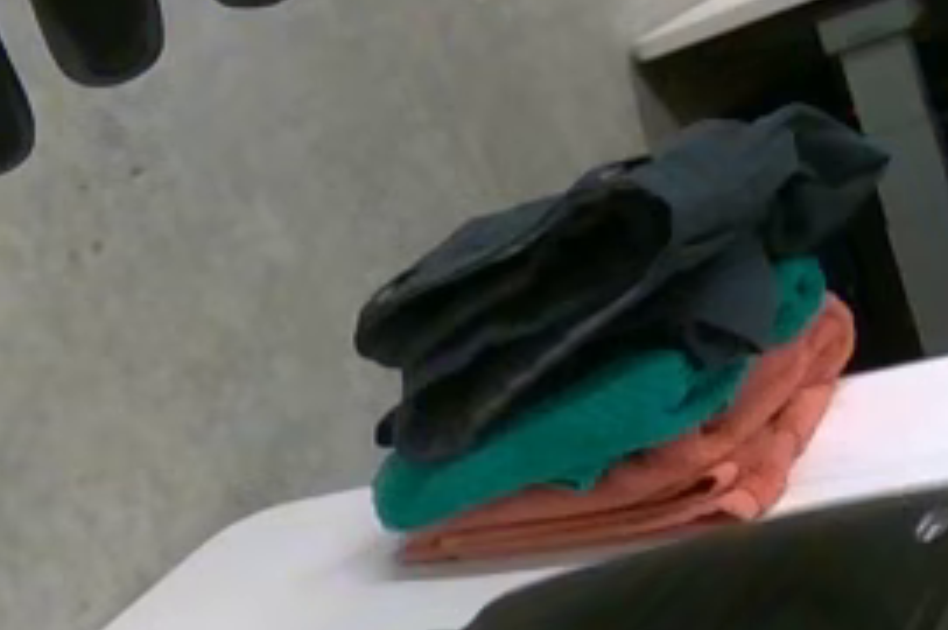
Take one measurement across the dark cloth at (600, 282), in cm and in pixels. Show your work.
Physical span: about 26.4 cm
Edge pixels: (373, 359), (874, 190)
Span in the image = sqrt((874 - 373)^2 + (359 - 190)^2) = 529 px
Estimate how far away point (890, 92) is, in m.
1.71
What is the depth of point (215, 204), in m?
1.02
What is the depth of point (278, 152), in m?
1.09
